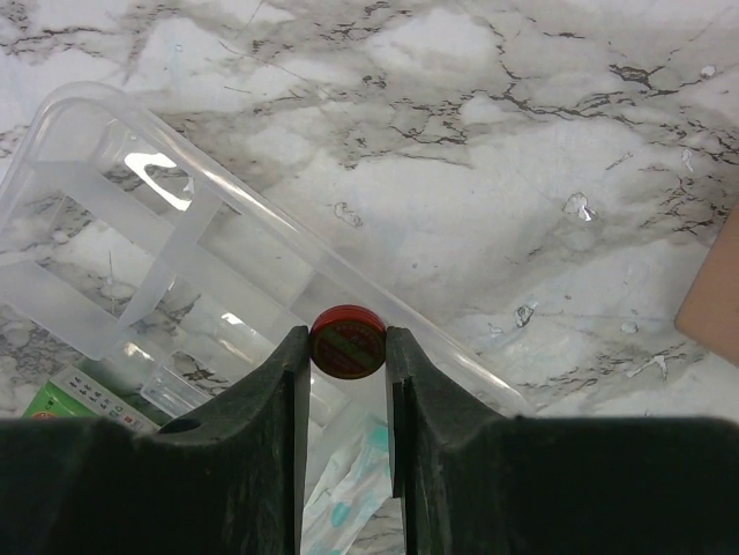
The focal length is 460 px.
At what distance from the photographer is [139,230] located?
18.0 cm

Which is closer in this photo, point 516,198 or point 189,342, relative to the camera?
point 516,198

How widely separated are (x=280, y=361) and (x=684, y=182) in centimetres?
15.5

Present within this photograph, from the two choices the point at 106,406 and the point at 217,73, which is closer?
the point at 217,73

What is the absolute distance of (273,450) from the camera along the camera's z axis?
7.7cm

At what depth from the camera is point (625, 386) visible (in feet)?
0.60

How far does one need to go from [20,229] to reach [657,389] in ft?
0.88

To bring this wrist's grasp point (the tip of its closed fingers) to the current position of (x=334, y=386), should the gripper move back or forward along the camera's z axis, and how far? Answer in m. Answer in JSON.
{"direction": "forward", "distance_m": 0.042}

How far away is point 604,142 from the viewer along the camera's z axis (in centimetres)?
16.1

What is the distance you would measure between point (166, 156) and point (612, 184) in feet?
0.55

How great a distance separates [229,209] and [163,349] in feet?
0.22

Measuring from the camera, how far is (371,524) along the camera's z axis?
208 mm

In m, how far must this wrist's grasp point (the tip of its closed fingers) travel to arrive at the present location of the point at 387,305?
0.04

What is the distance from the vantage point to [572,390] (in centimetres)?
18.5

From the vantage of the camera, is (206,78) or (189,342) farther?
(189,342)

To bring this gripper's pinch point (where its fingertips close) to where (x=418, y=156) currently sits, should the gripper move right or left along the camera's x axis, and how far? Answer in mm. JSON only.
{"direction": "right", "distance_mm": 24}

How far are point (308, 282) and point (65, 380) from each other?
0.346 ft

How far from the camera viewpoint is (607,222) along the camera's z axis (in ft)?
0.55

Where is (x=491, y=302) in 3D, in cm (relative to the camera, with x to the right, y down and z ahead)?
(4.7, 0.9, 17.8)

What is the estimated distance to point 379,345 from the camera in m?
0.15

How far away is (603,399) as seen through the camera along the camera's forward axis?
0.18 m

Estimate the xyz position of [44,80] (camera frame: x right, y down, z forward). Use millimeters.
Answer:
(-122, -74, 168)

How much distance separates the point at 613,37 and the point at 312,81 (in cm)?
10.4

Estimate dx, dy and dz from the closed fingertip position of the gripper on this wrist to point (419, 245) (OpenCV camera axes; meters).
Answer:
(0.025, -0.031, 0.025)

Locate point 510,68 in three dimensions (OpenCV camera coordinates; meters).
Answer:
(0.048, -0.073, 0.157)
